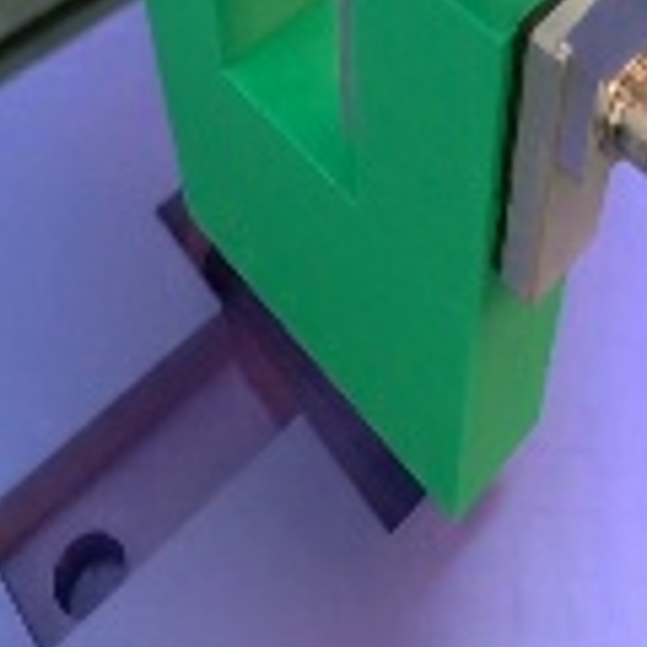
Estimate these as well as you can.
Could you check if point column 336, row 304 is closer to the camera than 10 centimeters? no
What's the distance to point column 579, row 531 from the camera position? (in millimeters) 207 millimeters
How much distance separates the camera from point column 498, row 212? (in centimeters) 14 centimeters
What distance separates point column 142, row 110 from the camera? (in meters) 0.27 meters
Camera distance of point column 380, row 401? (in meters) 0.19 meters
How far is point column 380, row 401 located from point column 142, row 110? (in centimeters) 12 centimeters
